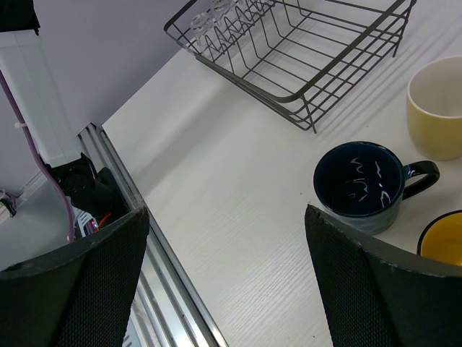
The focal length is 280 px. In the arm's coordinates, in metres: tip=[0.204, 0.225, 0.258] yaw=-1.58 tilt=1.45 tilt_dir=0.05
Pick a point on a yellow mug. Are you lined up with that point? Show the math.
Yellow mug: pixel (435, 87)
Where the gripper would land if lowered straight down: (315, 291)
Error right in the image ≈ 0.178 m
Error up in the image ≈ 0.183 m
Image right, in the arm's axes = (cos(yaw), sin(yaw)) = (cos(-1.58), sin(-1.58)) = (-0.009, -1.000)
Image up, in the arm's axes = (-sin(yaw), cos(yaw)) = (1.000, -0.009)
Move = error right * image right + error up * image up = 0.178 * (-0.009, -1.000) + 0.183 * (1.000, -0.009) = (0.181, -0.180) m
Goal = tip + move = (0.204, 0.225) + (0.181, -0.180) = (0.385, 0.045) m
Length of the move = sqrt(0.181^2 + (-0.180)^2) = 0.255 m
Lined up (within 0.02 m)? 0.255 >= 0.02, so no
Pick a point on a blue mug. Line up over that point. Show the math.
Blue mug: pixel (359, 176)
Where the gripper would land if lowered straight down: (315, 291)
Error right in the image ≈ 0.081 m
Error up in the image ≈ 0.120 m
Image right, in the arm's axes = (cos(yaw), sin(yaw)) = (cos(-1.58), sin(-1.58)) = (-0.009, -1.000)
Image up, in the arm's axes = (-sin(yaw), cos(yaw)) = (1.000, -0.009)
Move = error right * image right + error up * image up = 0.081 * (-0.009, -1.000) + 0.120 * (1.000, -0.009) = (0.119, -0.082) m
Goal = tip + move = (0.204, 0.225) + (0.119, -0.082) = (0.323, 0.143) m
Length of the move = sqrt(0.119^2 + (-0.082)^2) = 0.145 m
Lined up to begin with (within 0.02 m)? 0.145 >= 0.02, so no
